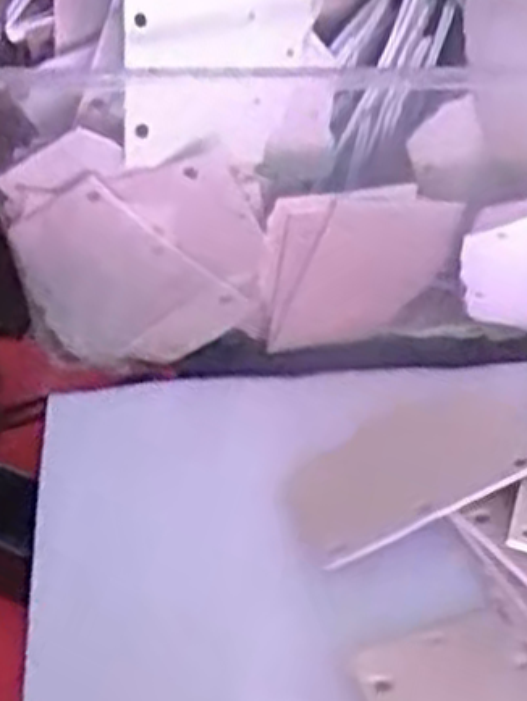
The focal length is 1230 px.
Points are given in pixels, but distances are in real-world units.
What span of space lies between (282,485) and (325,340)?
0.078 metres

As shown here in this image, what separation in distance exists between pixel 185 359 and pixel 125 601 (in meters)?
0.102

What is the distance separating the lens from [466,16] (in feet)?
1.498

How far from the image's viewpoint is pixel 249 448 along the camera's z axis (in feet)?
1.475

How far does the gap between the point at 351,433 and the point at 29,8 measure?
0.199 m

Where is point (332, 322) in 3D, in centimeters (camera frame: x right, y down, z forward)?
(2.7, -1.1, 48.4)

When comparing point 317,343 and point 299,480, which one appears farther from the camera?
point 317,343

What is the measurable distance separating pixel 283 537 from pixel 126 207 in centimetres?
12.5

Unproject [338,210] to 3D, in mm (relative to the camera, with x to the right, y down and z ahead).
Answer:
(26, -49, 426)

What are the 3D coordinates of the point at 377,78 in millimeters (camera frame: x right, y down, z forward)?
(36, -87, 384)

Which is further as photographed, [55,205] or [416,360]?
[416,360]

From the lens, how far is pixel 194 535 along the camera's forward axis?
430 mm

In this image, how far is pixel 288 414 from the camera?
1.507 ft

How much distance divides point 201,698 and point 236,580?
0.044 metres

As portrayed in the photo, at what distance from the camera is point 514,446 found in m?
0.419

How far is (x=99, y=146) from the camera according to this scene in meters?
0.415

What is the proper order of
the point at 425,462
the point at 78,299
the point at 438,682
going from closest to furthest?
1. the point at 438,682
2. the point at 425,462
3. the point at 78,299

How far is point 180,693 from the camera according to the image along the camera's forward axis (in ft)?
1.265

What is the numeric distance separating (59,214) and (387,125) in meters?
0.136

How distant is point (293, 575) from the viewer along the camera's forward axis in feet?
1.348

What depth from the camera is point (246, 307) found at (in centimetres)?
45.9

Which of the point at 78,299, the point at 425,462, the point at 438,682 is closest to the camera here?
the point at 438,682

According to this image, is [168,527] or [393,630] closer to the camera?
[393,630]
